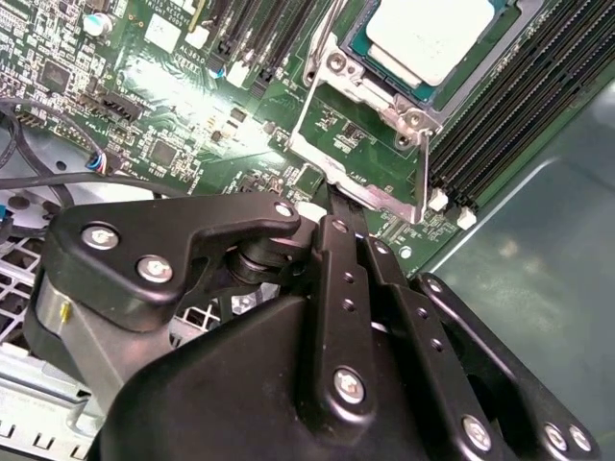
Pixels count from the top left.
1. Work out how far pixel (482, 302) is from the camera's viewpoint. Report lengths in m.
0.189 m.
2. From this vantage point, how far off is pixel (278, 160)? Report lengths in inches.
7.9 in.
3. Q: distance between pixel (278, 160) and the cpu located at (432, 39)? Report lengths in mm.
91 mm.
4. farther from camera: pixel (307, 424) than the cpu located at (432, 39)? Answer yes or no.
No.
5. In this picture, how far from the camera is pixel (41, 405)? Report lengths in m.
0.178 m.
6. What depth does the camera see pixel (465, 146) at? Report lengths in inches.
7.6 in.
